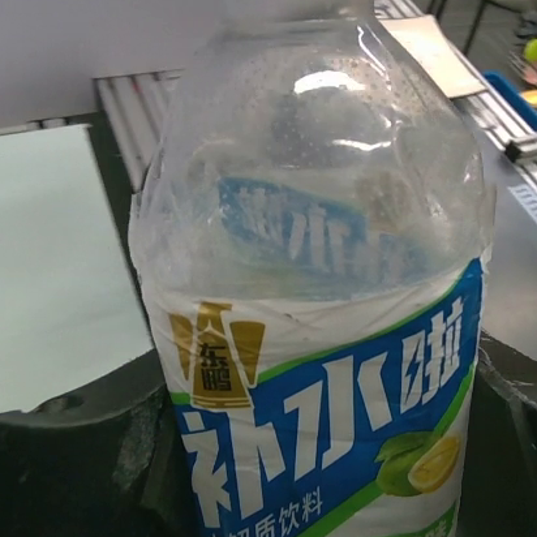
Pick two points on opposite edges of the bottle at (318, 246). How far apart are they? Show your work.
Real size ≈ 6.1 cm
Endpoints: (130, 246), (489, 246)
Apparent size = 489 - 130 = 359 px
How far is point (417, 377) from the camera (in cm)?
7.9
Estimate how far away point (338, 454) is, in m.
0.080
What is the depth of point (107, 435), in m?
0.061
